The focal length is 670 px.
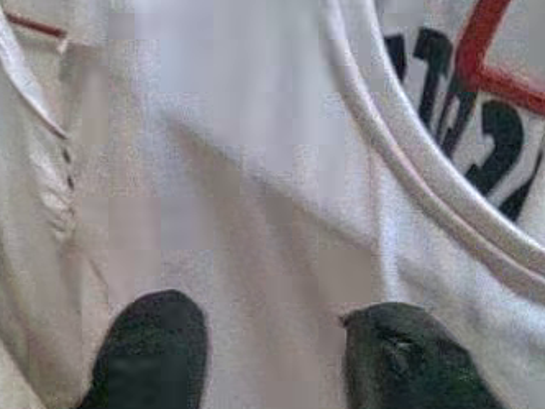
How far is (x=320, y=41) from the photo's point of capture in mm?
222

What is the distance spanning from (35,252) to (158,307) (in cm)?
55.5

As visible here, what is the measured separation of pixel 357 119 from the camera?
0.22m

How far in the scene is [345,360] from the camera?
0.09 m

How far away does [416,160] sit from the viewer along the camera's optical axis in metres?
0.20

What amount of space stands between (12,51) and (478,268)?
45.1cm

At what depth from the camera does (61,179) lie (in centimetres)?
54.8

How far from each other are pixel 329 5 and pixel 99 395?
174 millimetres

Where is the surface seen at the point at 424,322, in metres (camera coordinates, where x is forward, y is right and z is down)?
(0.087, 0.019, 0.015)

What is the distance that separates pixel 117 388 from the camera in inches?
2.74

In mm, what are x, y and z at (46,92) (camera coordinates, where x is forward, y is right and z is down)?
(547, -186, -91)

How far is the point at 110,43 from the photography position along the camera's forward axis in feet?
1.50

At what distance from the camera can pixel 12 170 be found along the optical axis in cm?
58.9

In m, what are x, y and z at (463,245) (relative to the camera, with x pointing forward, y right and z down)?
(0.197, 0.055, 0.012)

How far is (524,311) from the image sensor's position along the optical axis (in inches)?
7.55
